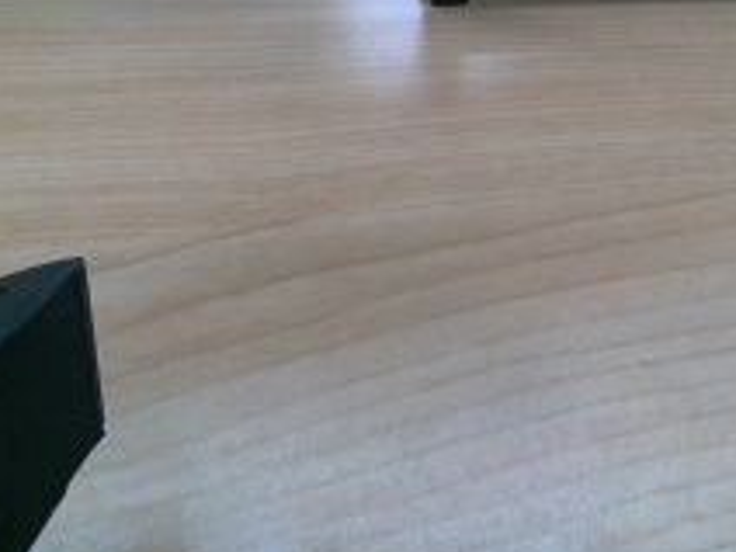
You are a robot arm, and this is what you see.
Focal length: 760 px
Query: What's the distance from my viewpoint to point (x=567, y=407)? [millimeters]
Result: Depth: 129 millimeters.
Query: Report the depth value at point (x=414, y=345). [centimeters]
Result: It's about 13.5 centimeters away.
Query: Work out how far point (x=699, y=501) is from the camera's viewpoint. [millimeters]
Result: Depth: 120 millimeters.
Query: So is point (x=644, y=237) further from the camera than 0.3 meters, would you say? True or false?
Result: false
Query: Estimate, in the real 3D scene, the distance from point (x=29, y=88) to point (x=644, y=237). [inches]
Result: They're about 5.5 inches apart.
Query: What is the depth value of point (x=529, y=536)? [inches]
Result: It's 4.6 inches away.
